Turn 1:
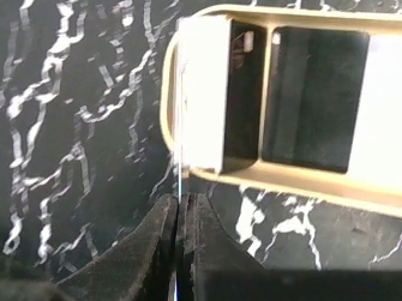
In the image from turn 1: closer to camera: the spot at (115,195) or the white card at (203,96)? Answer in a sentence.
I'd say the white card at (203,96).
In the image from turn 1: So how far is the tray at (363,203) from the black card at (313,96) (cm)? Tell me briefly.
Roughly 7.3 centimeters.
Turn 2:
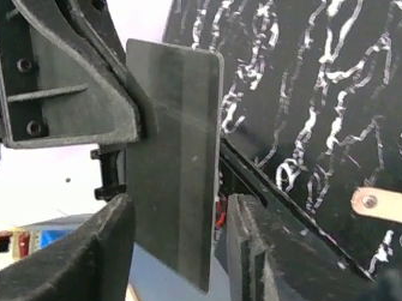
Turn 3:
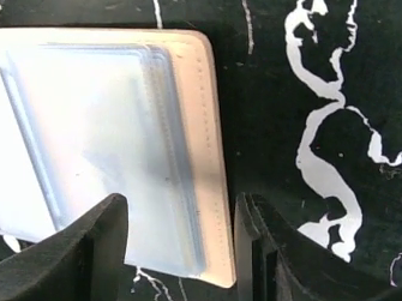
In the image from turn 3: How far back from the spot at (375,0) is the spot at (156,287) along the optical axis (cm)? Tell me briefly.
9.9 centimeters.
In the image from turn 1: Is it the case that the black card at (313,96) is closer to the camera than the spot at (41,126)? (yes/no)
yes
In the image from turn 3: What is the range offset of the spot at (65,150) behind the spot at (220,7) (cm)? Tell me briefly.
By about 4.5 centimeters.
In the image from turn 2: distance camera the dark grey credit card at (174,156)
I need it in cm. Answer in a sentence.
It's 17.0 centimeters away.
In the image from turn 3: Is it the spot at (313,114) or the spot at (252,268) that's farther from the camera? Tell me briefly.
The spot at (313,114), by depth.
